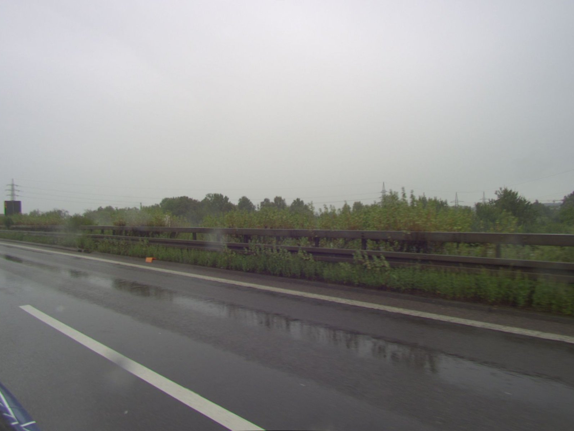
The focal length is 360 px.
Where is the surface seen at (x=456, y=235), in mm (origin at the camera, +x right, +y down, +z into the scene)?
(3153, 364, 6689)

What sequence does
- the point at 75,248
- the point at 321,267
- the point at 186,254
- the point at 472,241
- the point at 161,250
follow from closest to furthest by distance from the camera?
the point at 472,241
the point at 321,267
the point at 186,254
the point at 161,250
the point at 75,248

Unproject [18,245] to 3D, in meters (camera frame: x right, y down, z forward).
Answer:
(-17.83, 1.90, 23.52)

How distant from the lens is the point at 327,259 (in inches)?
327

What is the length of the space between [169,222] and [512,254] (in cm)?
1133

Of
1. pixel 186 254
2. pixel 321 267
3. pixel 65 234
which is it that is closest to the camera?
pixel 321 267

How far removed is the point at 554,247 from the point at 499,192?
4319cm

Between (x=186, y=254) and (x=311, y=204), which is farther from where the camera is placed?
(x=186, y=254)

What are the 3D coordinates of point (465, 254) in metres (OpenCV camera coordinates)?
(3.60, 0.77, 7.28)

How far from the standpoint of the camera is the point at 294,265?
8.59 m

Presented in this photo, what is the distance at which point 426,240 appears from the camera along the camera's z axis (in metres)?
6.86

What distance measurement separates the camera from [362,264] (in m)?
7.57

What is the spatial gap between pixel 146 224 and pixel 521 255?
42.8ft

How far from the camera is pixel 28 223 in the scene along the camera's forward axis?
26584mm

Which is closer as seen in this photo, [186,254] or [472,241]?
[472,241]

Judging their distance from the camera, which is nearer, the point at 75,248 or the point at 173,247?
the point at 173,247

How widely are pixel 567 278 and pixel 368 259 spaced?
10.9 feet

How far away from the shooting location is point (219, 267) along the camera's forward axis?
1062cm

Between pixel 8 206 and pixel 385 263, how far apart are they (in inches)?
1464

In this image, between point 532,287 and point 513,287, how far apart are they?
0.28 metres

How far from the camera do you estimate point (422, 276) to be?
269 inches

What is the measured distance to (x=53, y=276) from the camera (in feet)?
74.0

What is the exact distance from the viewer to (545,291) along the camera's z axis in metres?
5.72
